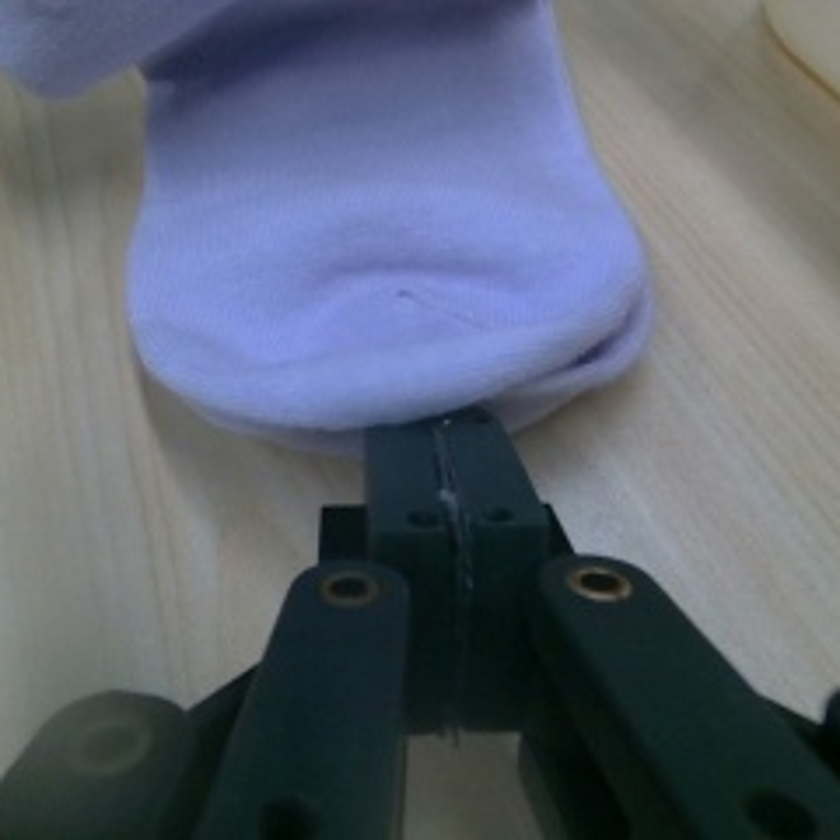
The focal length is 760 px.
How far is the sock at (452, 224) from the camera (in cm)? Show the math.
Real size ≈ 7.4 cm
Edge pixels: (138, 224), (631, 224)
Size in the image = 631 - 138 = 493 px
Depth = focal length * real size / size in the image = 760 * 7.4 / 493 = 11.4 cm
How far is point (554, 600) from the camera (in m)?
0.06
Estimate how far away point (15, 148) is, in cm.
16.6
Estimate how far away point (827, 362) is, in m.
0.12
